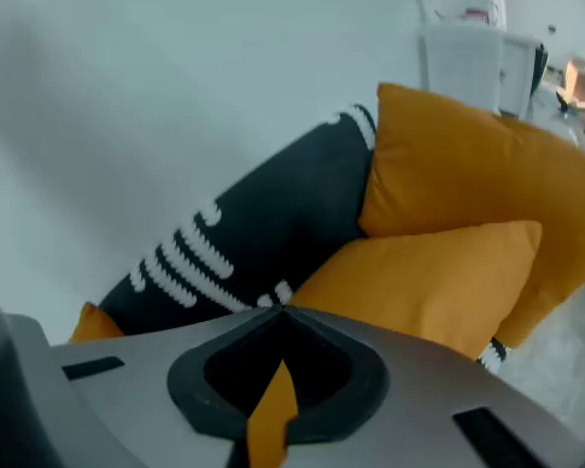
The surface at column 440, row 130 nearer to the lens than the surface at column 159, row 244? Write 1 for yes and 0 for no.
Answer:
1
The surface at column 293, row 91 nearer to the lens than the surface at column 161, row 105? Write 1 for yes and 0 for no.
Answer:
0
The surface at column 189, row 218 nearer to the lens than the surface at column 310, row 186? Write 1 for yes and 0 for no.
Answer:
1
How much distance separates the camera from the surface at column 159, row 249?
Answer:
roughly 37.4 centimetres
